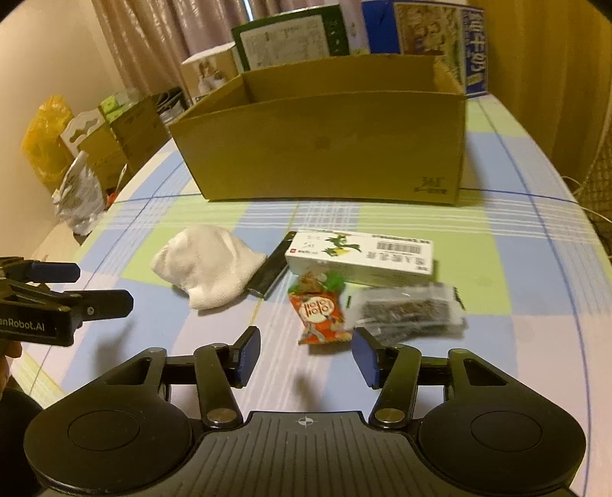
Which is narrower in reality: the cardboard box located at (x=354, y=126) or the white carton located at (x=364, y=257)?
white carton
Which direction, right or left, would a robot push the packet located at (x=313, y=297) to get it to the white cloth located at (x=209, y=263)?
left
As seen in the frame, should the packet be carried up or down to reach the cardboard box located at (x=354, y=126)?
up
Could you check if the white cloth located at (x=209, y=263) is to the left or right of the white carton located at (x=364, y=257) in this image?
left
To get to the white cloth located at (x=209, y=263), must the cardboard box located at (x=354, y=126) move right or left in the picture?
left
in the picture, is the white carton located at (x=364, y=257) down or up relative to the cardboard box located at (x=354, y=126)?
down
